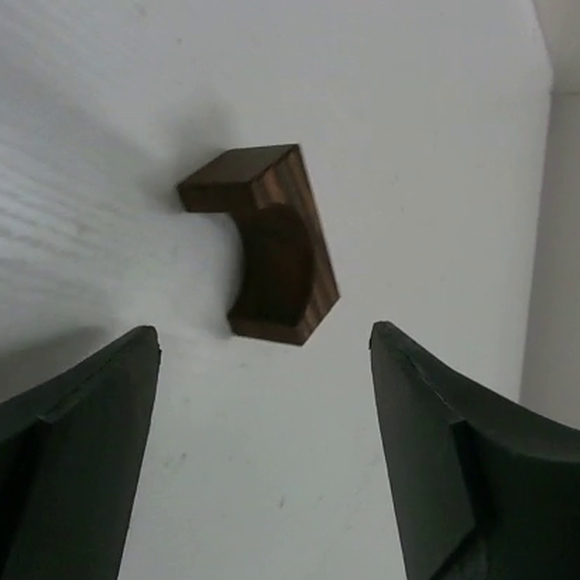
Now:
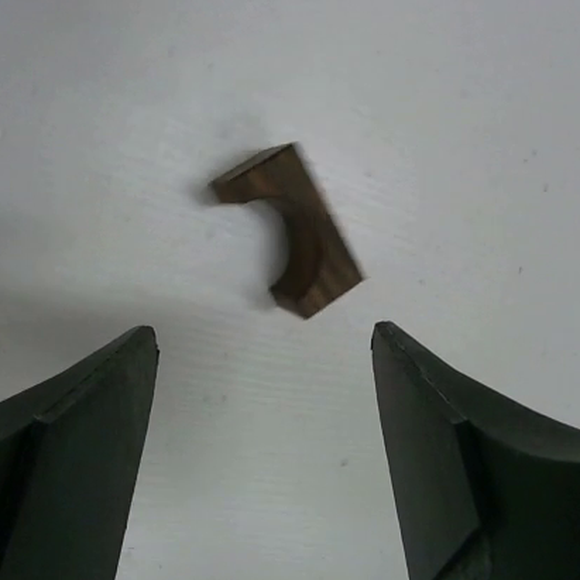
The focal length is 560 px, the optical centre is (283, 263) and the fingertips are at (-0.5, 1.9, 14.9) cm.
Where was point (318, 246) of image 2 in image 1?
[307, 261]
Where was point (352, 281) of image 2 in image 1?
[332, 299]
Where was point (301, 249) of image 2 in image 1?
[279, 266]
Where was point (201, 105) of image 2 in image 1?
[171, 86]
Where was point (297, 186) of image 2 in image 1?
[300, 195]
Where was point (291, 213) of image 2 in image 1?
[272, 228]
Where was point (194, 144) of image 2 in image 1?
[160, 134]
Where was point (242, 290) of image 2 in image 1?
[200, 316]
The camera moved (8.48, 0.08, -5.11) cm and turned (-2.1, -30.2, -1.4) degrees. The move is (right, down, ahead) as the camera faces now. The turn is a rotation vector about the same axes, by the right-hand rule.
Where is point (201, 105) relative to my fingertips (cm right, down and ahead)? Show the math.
Same point in image 1: (171, 86)
Lens distortion: small
With the camera's turn undone = (171, 86) rotated by (2.1, 30.2, 1.4) degrees = (480, 56)
Shift in x = 480 - 201 = 279 px
Pixels from centre = 480 - 283 = 197 px
Depth = (focal length · move right - pixels from centre · move ahead) / shift = (560 · 8.48 - 197 · (-5.11)) / 279 = (4748.8 - (-1006.67)) / 279 = 5755.47 / 279 = 20.6 cm
Right of the camera = (x - centre x) · depth / focal length = (201 - 283) · 20.6 / 560 = -3.0 cm
Down from the camera = (y - centre y) · depth / focal length = (105 - 263) · 20.6 / 560 = -5.8 cm
From the fingertips = (right, down, depth) - fingertips = (-3.0, -5.8, 20.6) - (-0.5, 1.9, 14.9) = (-2.5, -7.7, 5.7) cm
Would closing now pinch that exact spot? no
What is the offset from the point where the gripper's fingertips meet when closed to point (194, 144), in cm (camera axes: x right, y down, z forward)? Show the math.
Same point in image 1: (160, 134)
Lens distortion: small
With the camera's turn undone = (160, 134) rotated by (2.1, 30.2, 1.4) degrees = (467, 109)
Shift in x = 467 - 194 = 273 px
Pixels from centre = 467 - 283 = 184 px
Depth = (focal length · move right - pixels from centre · move ahead) / shift = (560 · 8.48 - 184 · (-5.11)) / 273 = (4748.8 - (-940.24)) / 273 = 5689.04 / 273 = 20.8 cm
Right of the camera = (x - centre x) · depth / focal length = (194 - 283) · 20.8 / 560 = -3.3 cm
Down from the camera = (y - centre y) · depth / focal length = (144 - 263) · 20.8 / 560 = -4.4 cm
From the fingertips = (right, down, depth) - fingertips = (-3.3, -4.4, 20.8) - (-0.5, 1.9, 14.9) = (-2.8, -6.3, 5.9) cm
Would closing now pinch that exact spot? no
